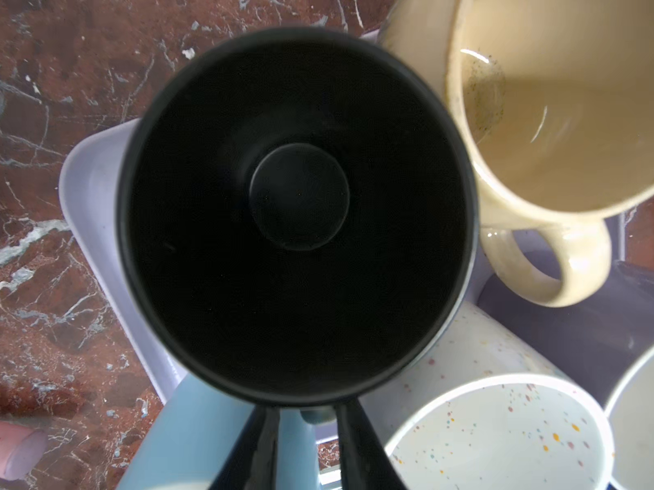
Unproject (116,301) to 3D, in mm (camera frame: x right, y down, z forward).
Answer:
(-128, 32, 158)

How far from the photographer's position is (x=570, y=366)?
4.94 inches

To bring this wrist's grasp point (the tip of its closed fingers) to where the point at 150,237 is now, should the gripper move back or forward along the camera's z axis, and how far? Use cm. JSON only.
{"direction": "back", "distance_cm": 2.4}

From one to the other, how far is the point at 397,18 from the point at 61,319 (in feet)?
0.804

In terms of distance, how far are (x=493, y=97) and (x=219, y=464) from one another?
0.630 feet

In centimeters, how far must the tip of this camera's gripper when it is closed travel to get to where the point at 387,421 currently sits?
3.1

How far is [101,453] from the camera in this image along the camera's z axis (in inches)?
7.89

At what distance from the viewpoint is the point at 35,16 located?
0.427 ft

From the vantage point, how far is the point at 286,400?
69mm

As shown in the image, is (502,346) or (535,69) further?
(535,69)

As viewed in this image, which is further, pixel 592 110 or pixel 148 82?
pixel 148 82

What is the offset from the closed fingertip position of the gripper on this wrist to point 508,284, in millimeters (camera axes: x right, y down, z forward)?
(96, -33, 48)

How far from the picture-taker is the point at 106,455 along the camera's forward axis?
201mm

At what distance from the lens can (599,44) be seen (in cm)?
10.5

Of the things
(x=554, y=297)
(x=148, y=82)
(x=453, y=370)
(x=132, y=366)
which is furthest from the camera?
(x=132, y=366)

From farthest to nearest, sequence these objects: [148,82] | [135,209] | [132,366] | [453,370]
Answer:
[132,366], [148,82], [453,370], [135,209]

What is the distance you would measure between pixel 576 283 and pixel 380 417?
0.087 metres

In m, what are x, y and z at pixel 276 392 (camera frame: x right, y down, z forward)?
(-0.013, 0.036, 0.070)

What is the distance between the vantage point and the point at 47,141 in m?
0.144

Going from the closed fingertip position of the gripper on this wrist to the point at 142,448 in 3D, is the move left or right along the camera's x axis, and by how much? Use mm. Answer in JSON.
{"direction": "left", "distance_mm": 61}

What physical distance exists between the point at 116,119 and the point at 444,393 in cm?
19.9

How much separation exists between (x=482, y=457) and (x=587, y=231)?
0.383 ft

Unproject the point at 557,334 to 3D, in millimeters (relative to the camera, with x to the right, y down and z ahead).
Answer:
(105, 38, 135)

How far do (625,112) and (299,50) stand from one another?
0.380 feet

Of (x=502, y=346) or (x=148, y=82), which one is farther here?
(x=148, y=82)

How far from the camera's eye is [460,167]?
0.068 metres

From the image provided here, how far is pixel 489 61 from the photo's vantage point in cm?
14.8
